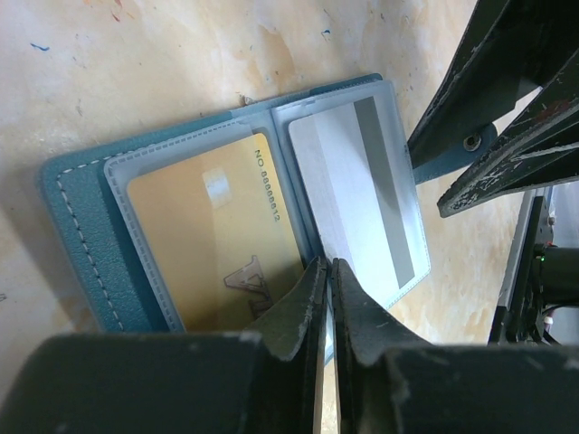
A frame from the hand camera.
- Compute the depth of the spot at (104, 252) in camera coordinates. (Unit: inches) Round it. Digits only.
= 4
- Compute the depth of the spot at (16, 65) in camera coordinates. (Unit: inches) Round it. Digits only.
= 4
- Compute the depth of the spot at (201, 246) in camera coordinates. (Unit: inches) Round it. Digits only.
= 4
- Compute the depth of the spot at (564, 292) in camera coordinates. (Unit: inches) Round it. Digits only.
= 14
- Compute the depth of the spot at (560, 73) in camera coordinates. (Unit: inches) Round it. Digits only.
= 5
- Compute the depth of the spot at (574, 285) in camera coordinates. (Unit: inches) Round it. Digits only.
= 14
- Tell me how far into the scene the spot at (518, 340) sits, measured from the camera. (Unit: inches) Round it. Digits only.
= 13
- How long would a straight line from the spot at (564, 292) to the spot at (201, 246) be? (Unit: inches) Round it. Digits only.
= 15
